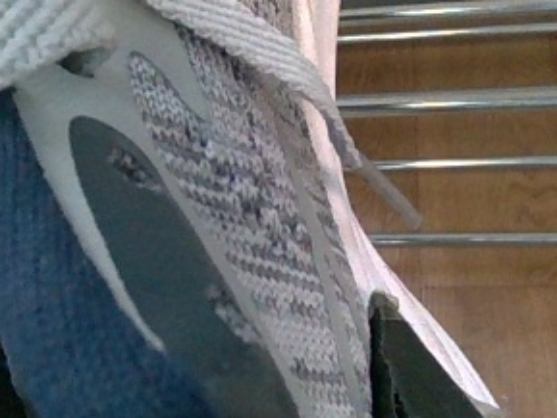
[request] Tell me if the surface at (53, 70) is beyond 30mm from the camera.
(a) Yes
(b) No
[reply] (a)
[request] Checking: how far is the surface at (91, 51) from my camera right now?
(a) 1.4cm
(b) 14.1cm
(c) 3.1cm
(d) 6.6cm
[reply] (d)
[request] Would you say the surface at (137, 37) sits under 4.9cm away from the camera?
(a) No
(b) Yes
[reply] (a)
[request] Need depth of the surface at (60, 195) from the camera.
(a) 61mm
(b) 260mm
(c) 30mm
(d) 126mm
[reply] (a)
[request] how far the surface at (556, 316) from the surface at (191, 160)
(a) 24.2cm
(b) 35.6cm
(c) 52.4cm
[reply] (c)
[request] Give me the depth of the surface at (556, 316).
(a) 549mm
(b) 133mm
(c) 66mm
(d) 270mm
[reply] (a)
